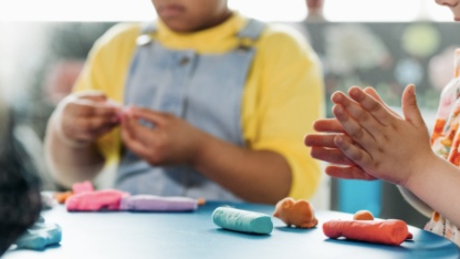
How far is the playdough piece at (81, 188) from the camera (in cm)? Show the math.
Edges: (71, 188), (93, 185)
Actual size ≈ 2.0 cm
Apparent size = √((93 − 71)² + (188 − 185)²) = 22 px
Focal length ≈ 850 px
Depth = focal length × actual size ÷ apparent size = 850 × 2.0 ÷ 22 = 77.3 cm
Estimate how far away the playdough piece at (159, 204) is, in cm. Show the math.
Edges: (120, 202), (198, 203)
Actual size ≈ 6.7 cm
Apparent size = √((198 − 120)² + (203 − 202)²) = 78 px
Depth = focal length × actual size ÷ apparent size = 850 × 6.7 ÷ 78 = 73.0 cm
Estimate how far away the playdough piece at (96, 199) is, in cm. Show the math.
Edges: (65, 201), (121, 199)
Actual size ≈ 4.9 cm
Apparent size = √((121 − 65)² + (201 − 199)²) = 56 px
Depth = focal length × actual size ÷ apparent size = 850 × 4.9 ÷ 56 = 74.4 cm
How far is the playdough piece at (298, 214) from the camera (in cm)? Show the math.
Edges: (273, 213), (317, 221)
Actual size ≈ 3.5 cm
Apparent size = √((317 − 273)² + (221 − 213)²) = 45 px
Depth = focal length × actual size ÷ apparent size = 850 × 3.5 ÷ 45 = 66.1 cm
